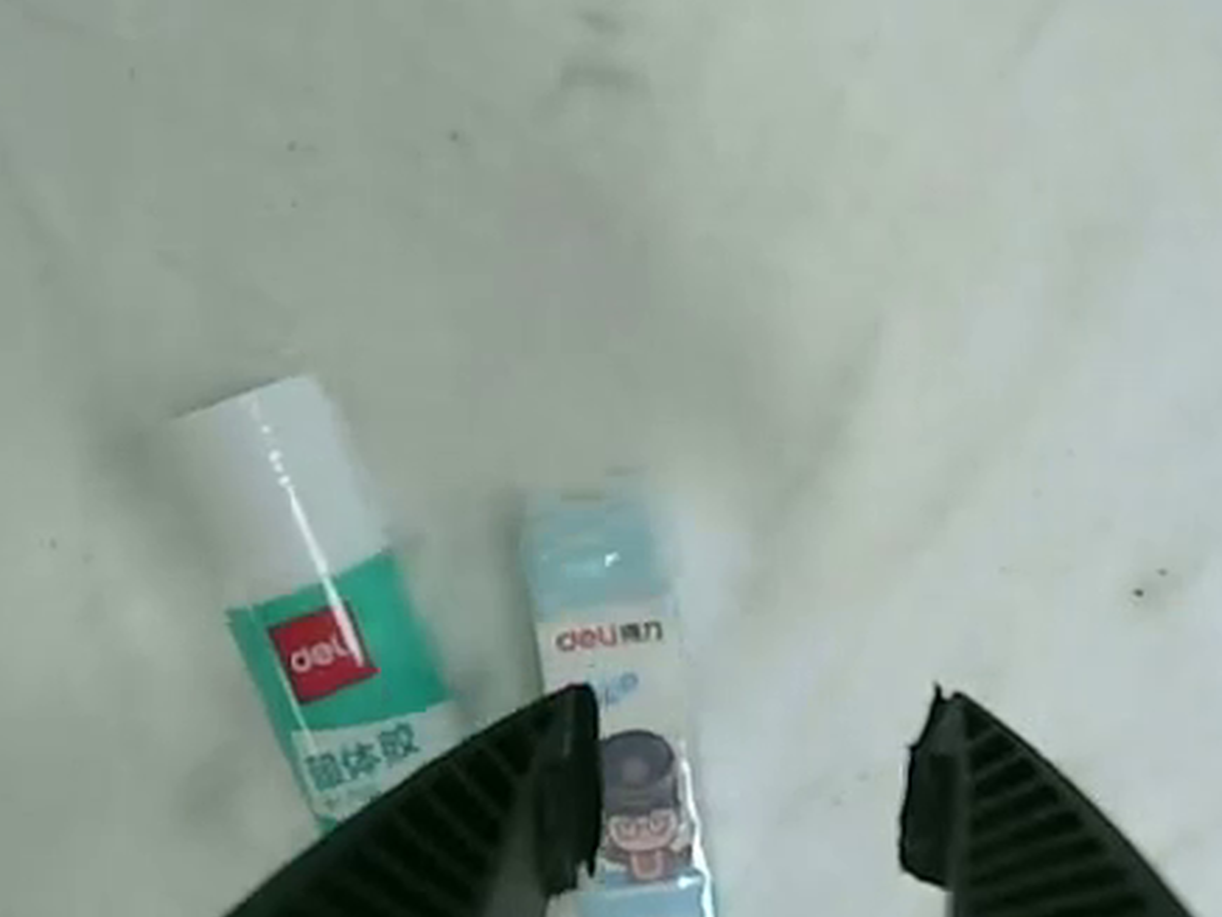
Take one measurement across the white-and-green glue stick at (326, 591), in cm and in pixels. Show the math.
True size ≈ 2.0 cm
Endpoints: (231, 629), (401, 563)
Size in pixels = √((401 - 231)² + (629 - 563)²) = 182 px
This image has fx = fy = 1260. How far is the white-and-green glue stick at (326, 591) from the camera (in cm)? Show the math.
Depth = focal length × true size / size in pixels = 1260 × 2.0 / 182 = 13.8 cm
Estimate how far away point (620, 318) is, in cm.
15.1
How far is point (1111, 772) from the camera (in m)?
0.166
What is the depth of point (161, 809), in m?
0.157
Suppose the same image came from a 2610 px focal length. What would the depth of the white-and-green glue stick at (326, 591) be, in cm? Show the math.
Depth = focal length × true size / size in pixels = 2610 × 2.0 / 182 = 28.7 cm
